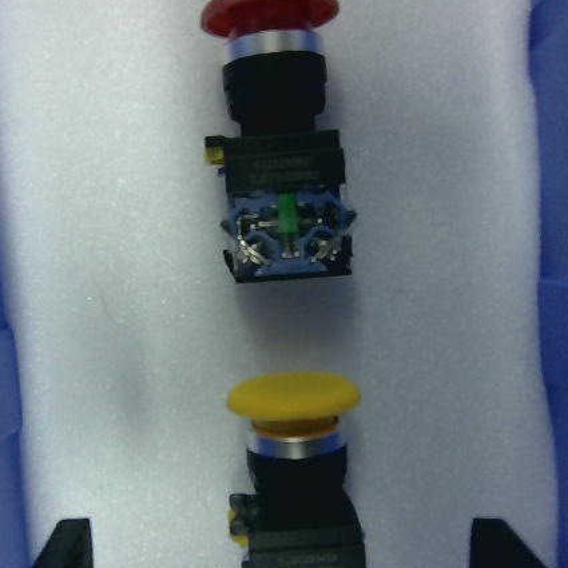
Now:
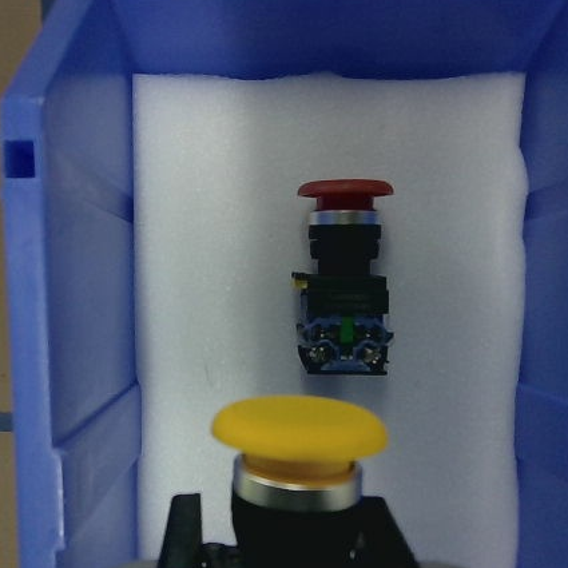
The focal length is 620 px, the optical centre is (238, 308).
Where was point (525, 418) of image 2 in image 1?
[555, 326]
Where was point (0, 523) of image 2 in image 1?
out of view
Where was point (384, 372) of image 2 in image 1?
[347, 270]
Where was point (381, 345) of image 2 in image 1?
[340, 233]
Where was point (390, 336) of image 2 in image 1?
[352, 217]
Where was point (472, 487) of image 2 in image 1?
[486, 430]
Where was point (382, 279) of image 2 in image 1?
[333, 133]
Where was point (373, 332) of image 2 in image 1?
[326, 213]
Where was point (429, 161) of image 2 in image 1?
out of view
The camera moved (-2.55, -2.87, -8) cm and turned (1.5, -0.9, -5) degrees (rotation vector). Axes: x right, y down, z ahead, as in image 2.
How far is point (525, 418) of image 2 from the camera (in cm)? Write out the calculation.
In image 1: (555, 326)
Lens distortion: small
Corrected for the turn = (555, 326) rotated by (-1.5, 0.9, 5) degrees = (564, 371)
Parallax in y = 371 − 418 = -47 px
Pixels from centre = 371 − 308 = 63 px
Depth = (focal length × move down − pixels from centre × move ahead) ÷ parallax = (620 × (-2.87) − 63 × (-8)) ÷ (-47) = (-1779.4 − (-504)) ÷ (-47) = -1275.4 ÷ (-47) = 27.1 cm
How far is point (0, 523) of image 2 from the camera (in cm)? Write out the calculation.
In image 1: out of view, so can't triangulate
Estimated depth ≈ 31.2 cm
